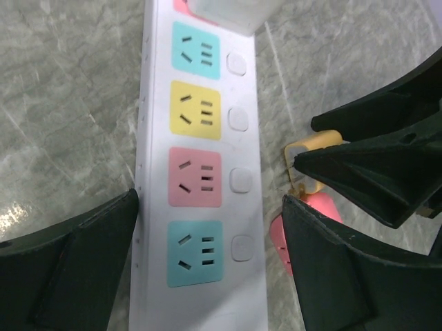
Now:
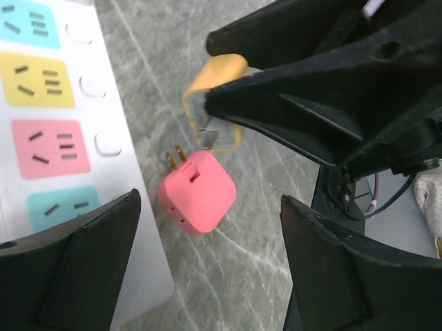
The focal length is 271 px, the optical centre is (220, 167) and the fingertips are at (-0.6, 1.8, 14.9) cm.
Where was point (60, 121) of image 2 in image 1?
[206, 152]
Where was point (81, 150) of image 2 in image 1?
[217, 184]
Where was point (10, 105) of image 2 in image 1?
[172, 133]
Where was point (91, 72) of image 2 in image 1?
[239, 104]
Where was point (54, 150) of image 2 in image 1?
[196, 181]
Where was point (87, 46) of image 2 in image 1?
[240, 78]
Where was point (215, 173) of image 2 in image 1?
[329, 211]
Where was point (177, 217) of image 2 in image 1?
[284, 257]
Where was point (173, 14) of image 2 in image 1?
[318, 36]
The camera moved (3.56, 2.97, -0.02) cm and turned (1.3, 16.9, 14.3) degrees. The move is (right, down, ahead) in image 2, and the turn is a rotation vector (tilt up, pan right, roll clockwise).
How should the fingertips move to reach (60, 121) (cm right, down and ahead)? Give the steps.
Same point in image 1: (206, 152)
Lens distortion: small
Corrected for the turn = (206, 152) rotated by (-1.3, -16.9, -14.3) degrees = (120, 172)
Parallax in x = 120 - 60 = 60 px
Pixels from centre = 120 - 220 = -100 px
Depth = (focal length * move right - pixels from centre * move ahead) / parallax = (271 * 3.56 - (-100) * (-0.02)) / 60 = (964.76 - 2) / 60 = 962.76 / 60 = 16.0 cm
Right of the camera = (x - centre x) * depth / focal length = (60 - 220) * 16.0 / 271 = -9.4 cm
Down from the camera = (y - centre y) * depth / focal length = (121 - 167) * 16.0 / 271 = -2.7 cm
Offset = (right, down, depth) - fingertips = (-9.4, -2.7, 16.0) - (-0.6, 1.8, 14.9) = (-8.8, -4.5, 1.1) cm
Between the fingers? no
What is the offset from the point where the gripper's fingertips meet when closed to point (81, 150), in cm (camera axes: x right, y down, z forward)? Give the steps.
Same point in image 1: (217, 184)
Lens distortion: small
Corrected for the turn = (217, 184) rotated by (-1.3, -16.9, -14.3) degrees = (141, 202)
Parallax in x = 141 - 81 = 60 px
Pixels from centre = 141 - 220 = -79 px
Depth = (focal length * move right - pixels from centre * move ahead) / parallax = (271 * 3.56 - (-79) * (-0.02)) / 60 = (964.76 - 1.58) / 60 = 963.18 / 60 = 16.1 cm
Right of the camera = (x - centre x) * depth / focal length = (81 - 220) * 16.1 / 271 = -8.3 cm
Down from the camera = (y - centre y) * depth / focal length = (150 - 167) * 16.1 / 271 = -1.0 cm
Offset = (right, down, depth) - fingertips = (-8.3, -1.0, 16.1) - (-0.6, 1.8, 14.9) = (-7.7, -2.8, 1.2) cm
Between the fingers? no
